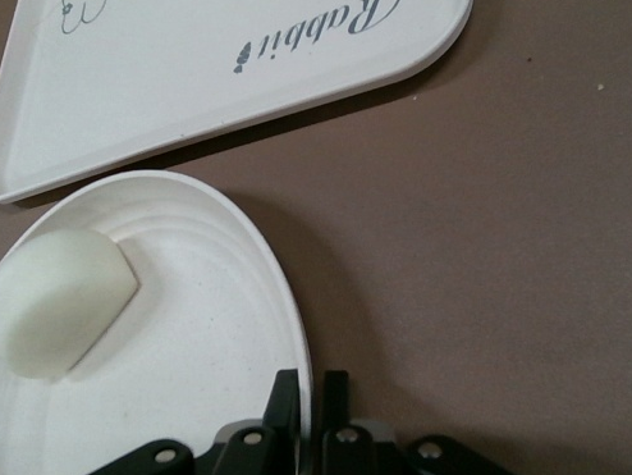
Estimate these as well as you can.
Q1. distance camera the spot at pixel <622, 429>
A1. 12.8 centimeters.

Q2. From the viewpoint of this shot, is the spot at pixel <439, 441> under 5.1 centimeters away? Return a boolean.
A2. False

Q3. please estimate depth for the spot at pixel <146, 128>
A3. 25.7 centimeters.

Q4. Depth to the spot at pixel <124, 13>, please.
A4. 30.1 centimeters.

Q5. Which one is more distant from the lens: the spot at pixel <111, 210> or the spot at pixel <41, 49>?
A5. The spot at pixel <41, 49>.

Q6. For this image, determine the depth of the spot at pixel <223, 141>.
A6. 23.1 centimeters.

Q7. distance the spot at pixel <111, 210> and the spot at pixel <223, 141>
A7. 5.9 centimeters.

